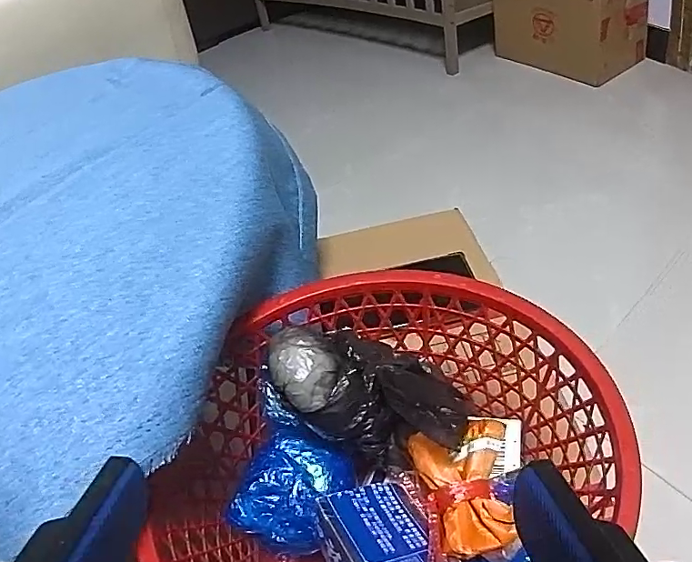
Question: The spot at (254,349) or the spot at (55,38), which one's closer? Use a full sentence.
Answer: Comparing how far the spot at (55,38) and the spot at (254,349) are from the camera, the nearer is the spot at (254,349).

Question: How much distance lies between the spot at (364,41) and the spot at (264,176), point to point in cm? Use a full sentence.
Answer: As the crow flies, the spot at (364,41) to the spot at (264,176) is 213.1 cm.

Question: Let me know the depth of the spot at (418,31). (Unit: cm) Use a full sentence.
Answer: The spot at (418,31) is at a depth of 207.0 cm.

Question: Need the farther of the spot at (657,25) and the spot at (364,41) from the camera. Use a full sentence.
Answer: Of the spot at (657,25) and the spot at (364,41), the more distant from the viewpoint is the spot at (364,41).

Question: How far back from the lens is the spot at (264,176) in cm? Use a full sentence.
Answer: The distance between the lens and the spot at (264,176) is 35.5 cm.

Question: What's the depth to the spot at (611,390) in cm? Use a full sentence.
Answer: Measured from the camera, the spot at (611,390) is 25.2 cm away.

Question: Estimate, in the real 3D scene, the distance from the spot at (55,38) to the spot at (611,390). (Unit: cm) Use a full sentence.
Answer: The 3D distance between the spot at (55,38) and the spot at (611,390) comes to 93.1 cm.

